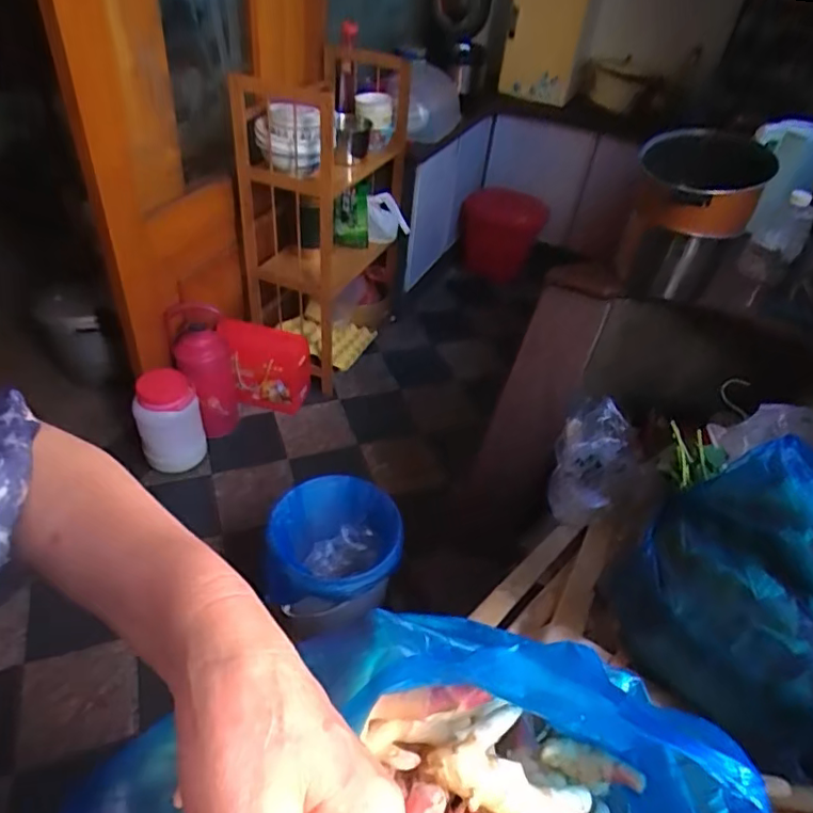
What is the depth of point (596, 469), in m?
1.27
